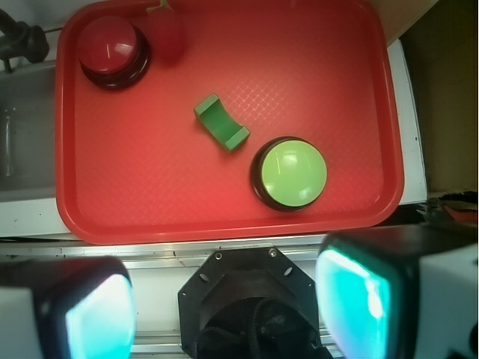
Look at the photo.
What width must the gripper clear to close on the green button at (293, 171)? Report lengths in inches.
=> 2.8 inches
